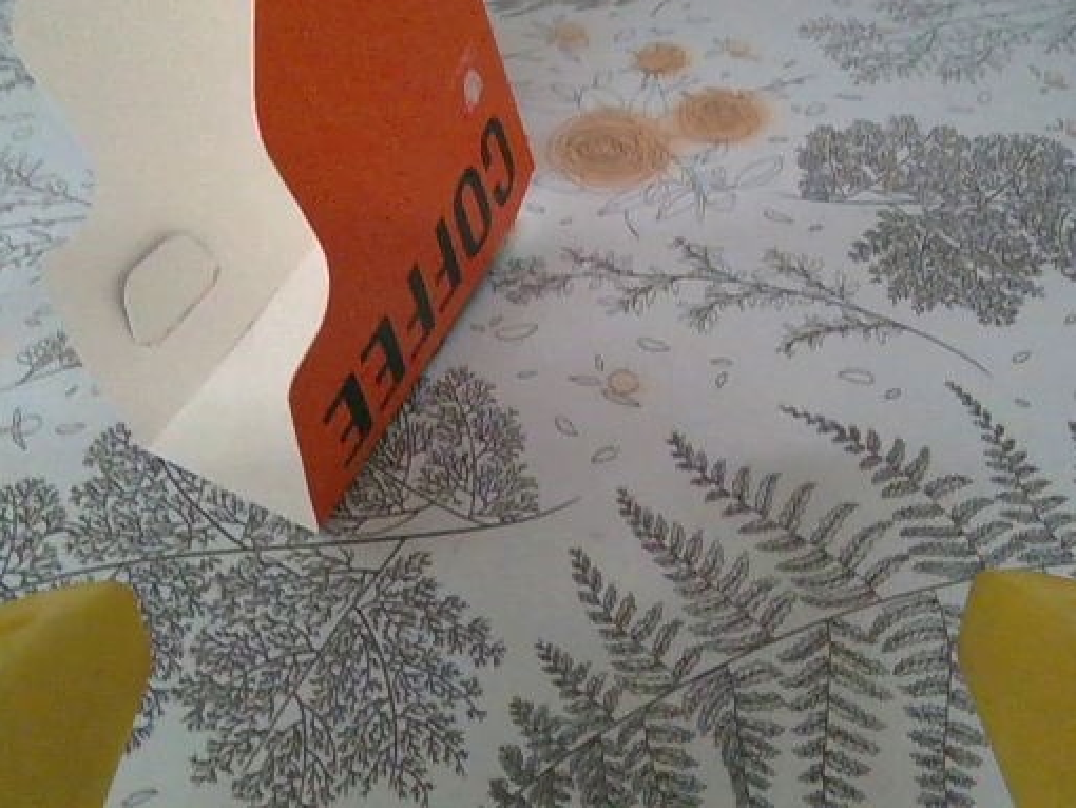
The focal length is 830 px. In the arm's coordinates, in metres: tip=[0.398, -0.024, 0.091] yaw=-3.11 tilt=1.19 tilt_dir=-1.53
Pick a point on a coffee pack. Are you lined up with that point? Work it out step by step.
Coffee pack: pixel (391, 114)
Going straight down, the gripper lands at: (565, 785)
Offset right in the picture: about -0.031 m
Offset up in the picture: about 0.107 m
Picture right, in the arm's axes = (cos(yaw), sin(yaw)) = (cos(-3.11), sin(-3.11)) = (-1.000, -0.032)
Picture up, in the arm's axes = (-sin(yaw), cos(yaw)) = (0.032, -1.000)
Move = offset right * picture right + offset up * picture up = -0.031 * (-1.000, -0.032) + 0.107 * (0.032, -1.000) = (0.034, -0.106) m
New position = tip + move = (0.398, -0.024) + (0.034, -0.106) = (0.432, -0.130) m
Distance to move = sqrt(0.034^2 + (-0.106)^2) = 0.111 m
Lined up (within 0.02 m)? 0.111 >= 0.02, so no
